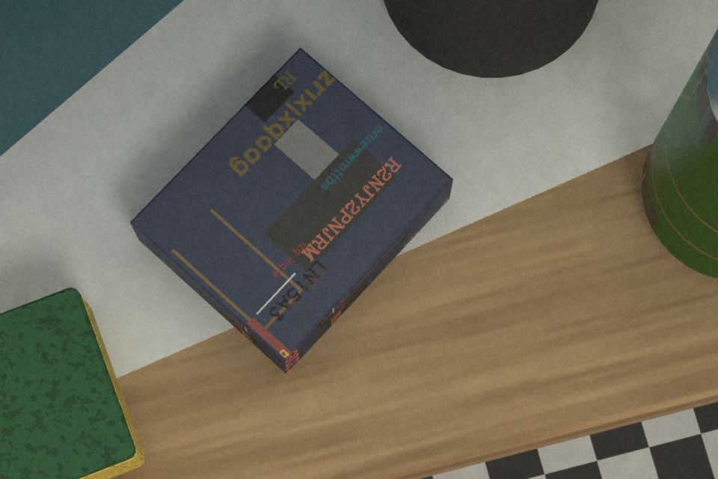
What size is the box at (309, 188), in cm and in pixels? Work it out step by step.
Real size: about 8.6 cm
Edges: (206, 300), (378, 115)
Size in the image = sqrt((378 - 206)^2 + (300 - 115)^2) = 253 px
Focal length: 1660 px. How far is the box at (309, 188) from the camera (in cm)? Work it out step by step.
Distance = focal length * real size / size in the image = 1660 * 8.6 / 253 = 56.4 cm
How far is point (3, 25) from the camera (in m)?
0.512
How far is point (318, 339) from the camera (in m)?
0.570
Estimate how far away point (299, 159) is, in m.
0.561
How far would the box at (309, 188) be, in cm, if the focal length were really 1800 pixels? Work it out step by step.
Distance = focal length * real size / size in the image = 1800 * 8.6 / 253 = 61.2 cm
